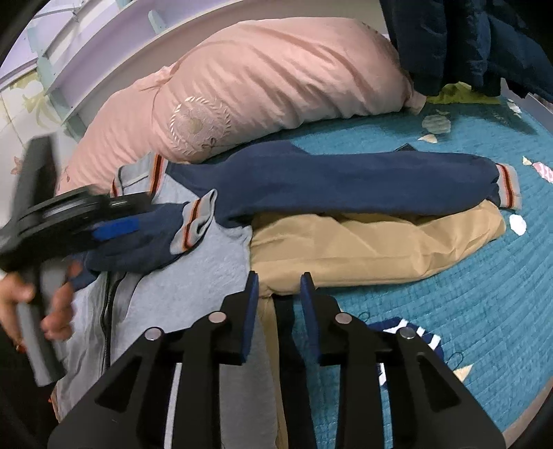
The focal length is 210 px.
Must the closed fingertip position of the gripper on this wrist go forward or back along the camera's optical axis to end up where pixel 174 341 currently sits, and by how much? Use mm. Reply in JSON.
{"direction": "back", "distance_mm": 61}

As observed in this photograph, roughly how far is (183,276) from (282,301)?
0.105m

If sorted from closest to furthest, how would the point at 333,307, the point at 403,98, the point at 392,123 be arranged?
1. the point at 333,307
2. the point at 403,98
3. the point at 392,123

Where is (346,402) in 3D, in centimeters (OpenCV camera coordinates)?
(1.9, 4.7, 4.0)

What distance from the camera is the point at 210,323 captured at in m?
0.073

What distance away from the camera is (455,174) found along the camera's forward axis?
180mm

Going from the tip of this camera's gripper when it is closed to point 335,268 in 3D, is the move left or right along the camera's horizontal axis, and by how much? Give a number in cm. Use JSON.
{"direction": "right", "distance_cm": 4.1}

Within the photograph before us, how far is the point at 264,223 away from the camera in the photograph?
0.188 metres

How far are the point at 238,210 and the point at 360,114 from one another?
12.55 inches

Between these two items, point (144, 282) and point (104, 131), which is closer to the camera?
point (144, 282)

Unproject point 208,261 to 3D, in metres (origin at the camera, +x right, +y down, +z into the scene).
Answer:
(-0.063, 0.033, 0.190)

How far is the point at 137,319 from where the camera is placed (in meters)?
0.193

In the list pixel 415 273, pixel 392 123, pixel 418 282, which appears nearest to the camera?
pixel 415 273

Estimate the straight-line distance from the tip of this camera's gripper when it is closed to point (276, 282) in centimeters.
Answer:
2.5

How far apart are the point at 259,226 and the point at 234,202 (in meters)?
0.043

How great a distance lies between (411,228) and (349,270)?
3.02 inches

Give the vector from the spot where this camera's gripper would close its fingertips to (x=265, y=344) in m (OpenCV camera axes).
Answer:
(-0.009, 0.044, 0.001)

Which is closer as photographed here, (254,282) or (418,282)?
(254,282)

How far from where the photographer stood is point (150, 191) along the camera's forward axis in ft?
1.073

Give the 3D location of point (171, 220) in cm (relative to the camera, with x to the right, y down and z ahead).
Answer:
(-13.5, -0.7, 25.3)

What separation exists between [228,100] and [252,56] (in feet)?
0.282

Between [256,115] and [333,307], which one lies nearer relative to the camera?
[333,307]

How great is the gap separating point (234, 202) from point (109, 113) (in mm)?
489

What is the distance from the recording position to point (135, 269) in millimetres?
219

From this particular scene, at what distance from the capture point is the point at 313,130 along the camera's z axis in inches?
14.89

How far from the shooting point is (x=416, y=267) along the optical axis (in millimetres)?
147

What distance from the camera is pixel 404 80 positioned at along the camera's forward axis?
252 millimetres
